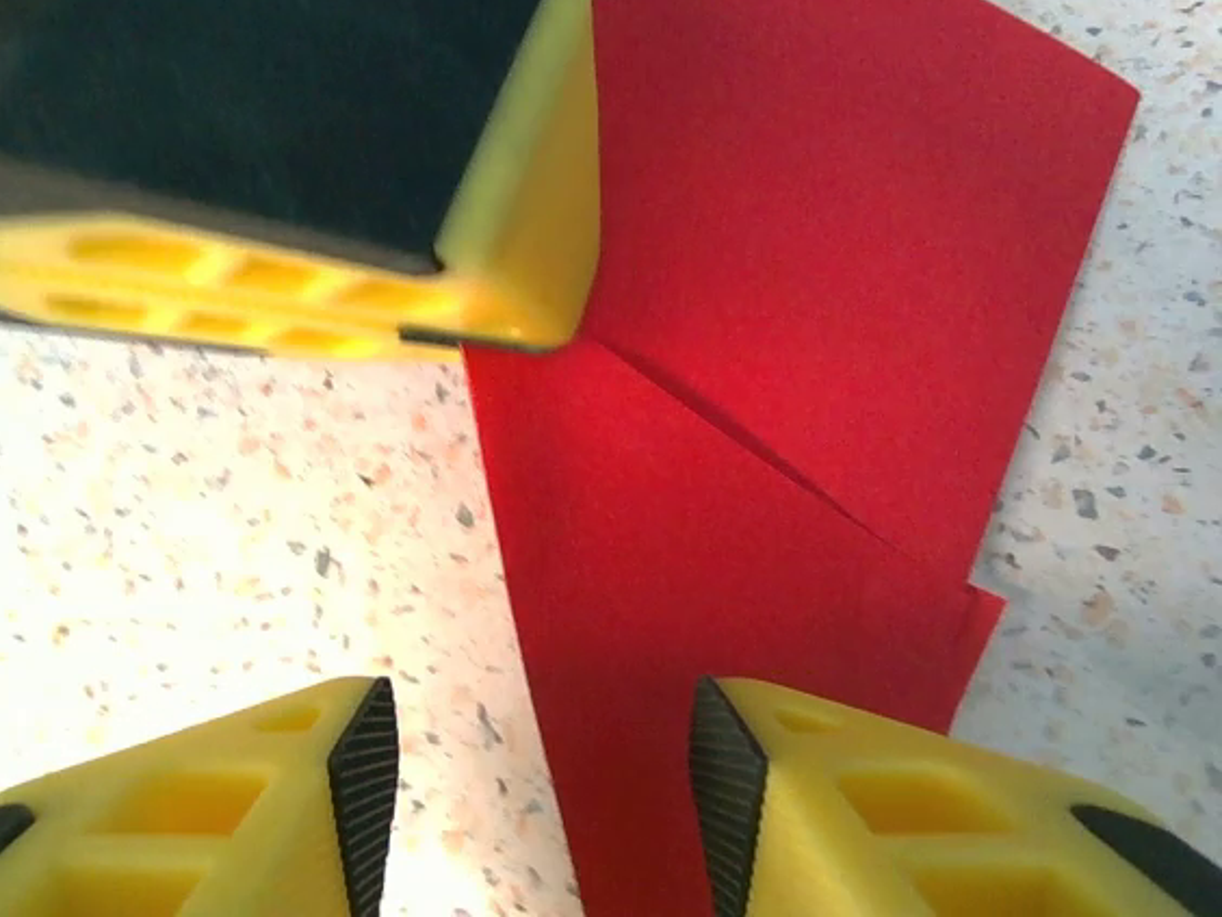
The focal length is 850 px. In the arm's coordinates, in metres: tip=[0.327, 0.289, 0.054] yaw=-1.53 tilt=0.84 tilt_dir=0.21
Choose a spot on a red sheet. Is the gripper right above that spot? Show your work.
Red sheet: at (859, 168)
Spot straight below the gripper: (591, 723)
Offset right in the picture ≈ 0.051 m
Offset up in the picture ≈ 0.091 m
Picture right, in the arm's axes = (cos(yaw), sin(yaw)) = (cos(-1.53), sin(-1.53)) = (0.041, -0.999)
Picture up, in the arm's axes = (-sin(yaw), cos(yaw)) = (0.999, 0.041)
Move = offset right × picture right + offset up × picture up = 0.051 × (0.041, -0.999) + 0.091 × (0.999, 0.041) = (0.093, -0.047) m
Goal = tip + move = (0.327, 0.289) + (0.093, -0.047) = (0.420, 0.242) m
Length of the move = √(0.093² + (-0.047)²) = 0.104 m
Lined up (within 0.02 m)? 0.104 ≥ 0.02, so no
